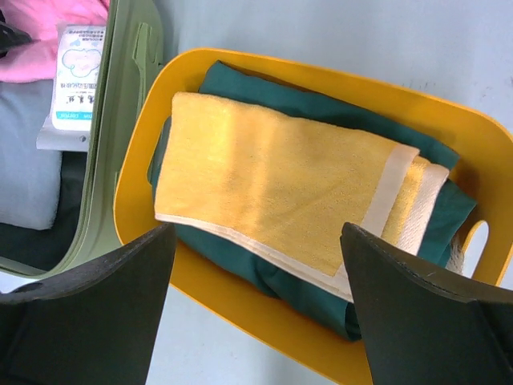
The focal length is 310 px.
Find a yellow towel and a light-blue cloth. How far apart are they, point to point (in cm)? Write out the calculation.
Yellow towel: at (273, 182), depth ≈ 28.1 cm
Light-blue cloth: at (29, 168), depth ≈ 47.0 cm
Offset across the image ≈ 36.2 cm
Depth offset = 47.0 - 28.1 = 18.9 cm
Straight-line distance = sqrt(offset across the image^2 + depth offset^2) = sqrt(36.2^2 + 18.9^2) = 40.8 cm
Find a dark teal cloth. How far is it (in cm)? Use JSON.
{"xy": [225, 82], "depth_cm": 29.2}
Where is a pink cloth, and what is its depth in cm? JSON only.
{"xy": [29, 63], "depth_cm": 44.8}
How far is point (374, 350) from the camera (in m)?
0.108
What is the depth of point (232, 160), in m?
0.297
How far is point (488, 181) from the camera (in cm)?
23.2
